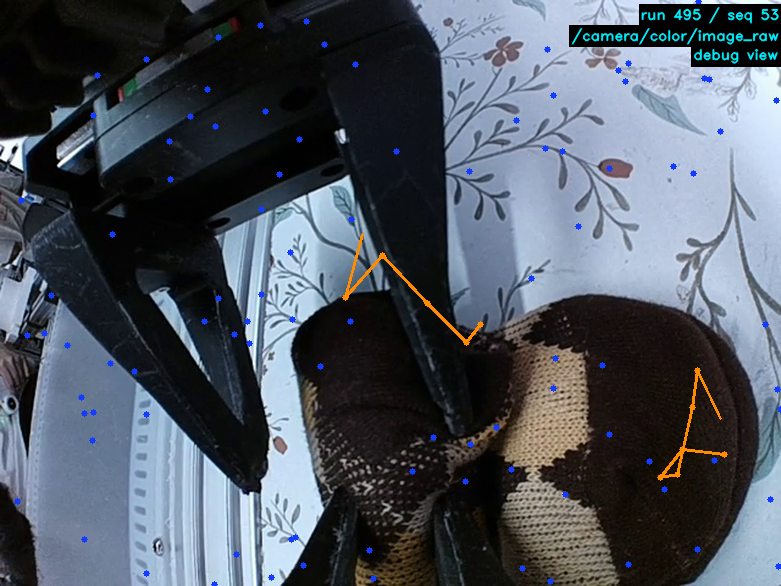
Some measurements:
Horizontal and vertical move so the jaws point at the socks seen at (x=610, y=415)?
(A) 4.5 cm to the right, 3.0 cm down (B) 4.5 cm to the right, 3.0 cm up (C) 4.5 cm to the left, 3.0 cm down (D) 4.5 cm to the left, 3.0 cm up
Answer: B
